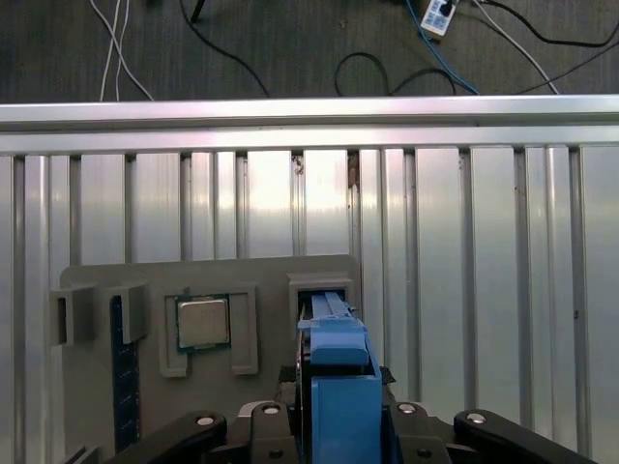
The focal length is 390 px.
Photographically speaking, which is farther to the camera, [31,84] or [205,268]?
[31,84]

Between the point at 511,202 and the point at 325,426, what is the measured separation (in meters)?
0.228

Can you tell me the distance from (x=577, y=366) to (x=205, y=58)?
115.7cm

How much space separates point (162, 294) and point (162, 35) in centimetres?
112.4

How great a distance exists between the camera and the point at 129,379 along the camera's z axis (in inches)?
9.92

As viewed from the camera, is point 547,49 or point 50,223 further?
point 547,49

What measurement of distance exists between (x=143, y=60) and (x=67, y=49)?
233 mm

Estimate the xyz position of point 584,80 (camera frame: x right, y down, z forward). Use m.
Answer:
(0.835, -0.468, 1.142)

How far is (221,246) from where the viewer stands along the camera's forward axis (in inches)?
10.71

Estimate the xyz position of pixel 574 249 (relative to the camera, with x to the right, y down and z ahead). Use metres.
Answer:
(0.193, 0.010, 0.275)

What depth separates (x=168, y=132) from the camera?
275 mm

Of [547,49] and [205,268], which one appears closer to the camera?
[205,268]

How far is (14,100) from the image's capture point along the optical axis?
112.4 cm

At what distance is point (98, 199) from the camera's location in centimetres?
27.3

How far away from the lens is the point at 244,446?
0.333ft

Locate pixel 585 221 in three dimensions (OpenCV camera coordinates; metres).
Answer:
(0.201, -0.010, 0.274)

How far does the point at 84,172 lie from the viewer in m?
0.273

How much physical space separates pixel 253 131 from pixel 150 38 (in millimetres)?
1077

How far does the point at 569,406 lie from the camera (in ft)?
0.886

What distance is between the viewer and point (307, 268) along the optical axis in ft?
0.863

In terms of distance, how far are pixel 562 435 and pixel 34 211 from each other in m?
0.409
